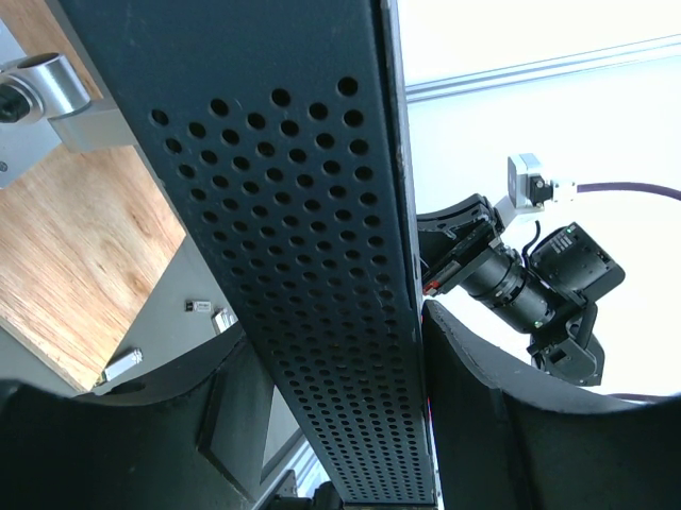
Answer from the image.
[request] Depth of the switch at (298, 234) from the viewer?
A) 0.08 m
B) 0.12 m
[reply] A
[request] Depth of point (40, 254) from the viewer?
A) 0.33 m
B) 0.16 m
[reply] A
[request] Depth of point (469, 190) from the viewer?
A) 1.38 m
B) 0.92 m
[reply] B
[request] Depth of point (177, 240) from the viewer?
A) 0.32 m
B) 0.51 m
C) 0.81 m
[reply] B
[request] Depth of point (11, 175) from the viewer?
A) 0.31 m
B) 0.07 m
C) 0.03 m
D) 0.14 m
[reply] A
